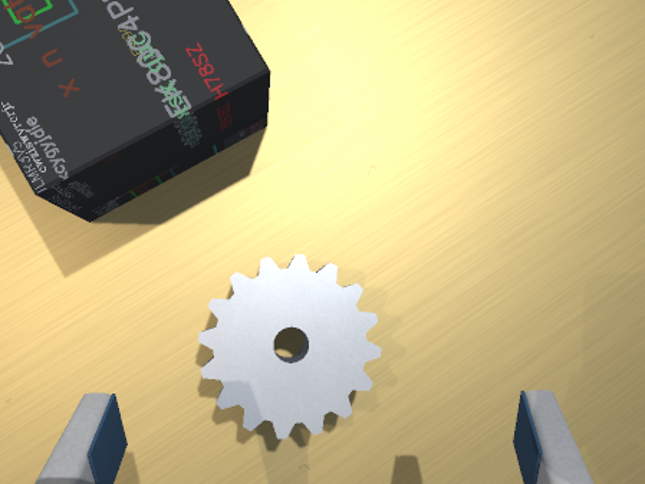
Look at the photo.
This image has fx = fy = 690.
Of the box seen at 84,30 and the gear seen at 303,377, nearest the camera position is the box.
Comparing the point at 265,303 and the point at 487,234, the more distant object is the point at 487,234.
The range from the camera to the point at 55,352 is 8 inches.
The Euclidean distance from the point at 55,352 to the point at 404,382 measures 4 inches.
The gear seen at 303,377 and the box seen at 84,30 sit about 4 inches from each other.
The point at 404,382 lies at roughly 8 inches from the camera.
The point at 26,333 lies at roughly 8 inches from the camera.
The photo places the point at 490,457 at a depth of 8 inches.
